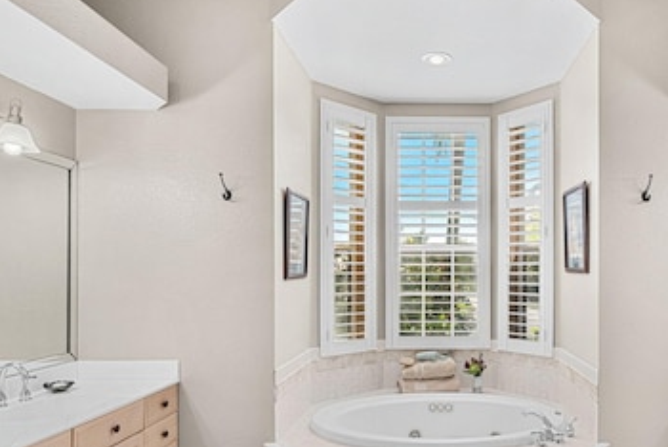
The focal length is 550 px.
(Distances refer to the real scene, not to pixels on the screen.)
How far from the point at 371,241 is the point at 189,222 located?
1.25m

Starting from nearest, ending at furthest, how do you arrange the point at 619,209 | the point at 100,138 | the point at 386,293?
1. the point at 619,209
2. the point at 100,138
3. the point at 386,293

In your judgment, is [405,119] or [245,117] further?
[405,119]

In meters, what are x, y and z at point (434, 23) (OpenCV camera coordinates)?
(0.52, -0.98, 2.76)

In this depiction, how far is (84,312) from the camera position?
317cm

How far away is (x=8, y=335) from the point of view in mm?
2742

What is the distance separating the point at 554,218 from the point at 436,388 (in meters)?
1.37

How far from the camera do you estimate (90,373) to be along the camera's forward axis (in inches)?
123

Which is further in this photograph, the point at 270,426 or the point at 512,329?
the point at 512,329

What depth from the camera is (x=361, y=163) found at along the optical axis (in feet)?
12.7

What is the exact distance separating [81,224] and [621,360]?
295 centimetres

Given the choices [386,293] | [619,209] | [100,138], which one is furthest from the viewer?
[386,293]

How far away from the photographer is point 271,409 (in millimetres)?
2956

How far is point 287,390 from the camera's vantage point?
10.1 feet

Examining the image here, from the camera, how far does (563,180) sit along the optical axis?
324 centimetres

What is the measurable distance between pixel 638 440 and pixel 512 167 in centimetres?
192

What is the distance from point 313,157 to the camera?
367 centimetres

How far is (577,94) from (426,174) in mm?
1182

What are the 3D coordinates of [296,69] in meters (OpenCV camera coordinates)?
(-0.18, -0.89, 3.42)

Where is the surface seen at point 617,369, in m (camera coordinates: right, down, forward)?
(1.51, 0.78, 2.63)

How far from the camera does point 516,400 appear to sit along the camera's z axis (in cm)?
327

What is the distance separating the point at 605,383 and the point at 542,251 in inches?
38.6
